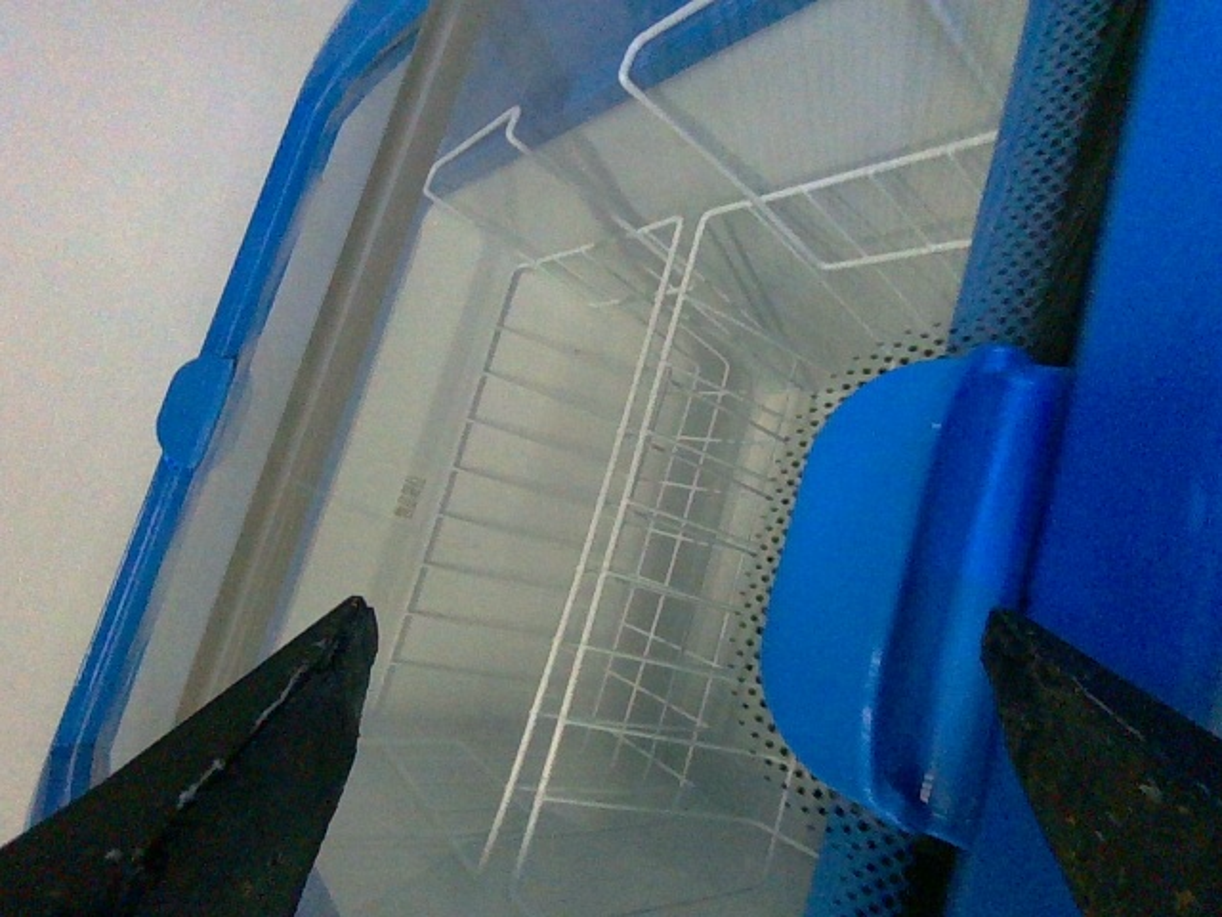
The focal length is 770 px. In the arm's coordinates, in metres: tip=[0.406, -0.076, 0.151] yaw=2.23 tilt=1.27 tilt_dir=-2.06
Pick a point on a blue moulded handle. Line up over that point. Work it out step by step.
Blue moulded handle: pixel (896, 591)
Spot straight below the gripper: (827, 672)
Offset right in the picture ≈ 0.014 m
Offset up in the picture ≈ 0.010 m
Picture right, in the arm's axes = (cos(yaw), sin(yaw)) = (cos(2.23), sin(2.23)) = (-0.612, 0.790)
Picture up, in the arm's axes = (-sin(yaw), cos(yaw)) = (-0.790, -0.612)
Move = offset right × picture right + offset up × picture up = 0.014 × (-0.612, 0.790) + 0.010 × (-0.790, -0.612) = (-0.016, 0.005) m
Goal = tip + move = (0.406, -0.076) + (-0.016, 0.005) = (0.390, -0.071) m
Length of the move = √((-0.016)² + 0.005²) = 0.017 m
Lined up already (within 0.02 m)? 0.017 < 0.02, so yes
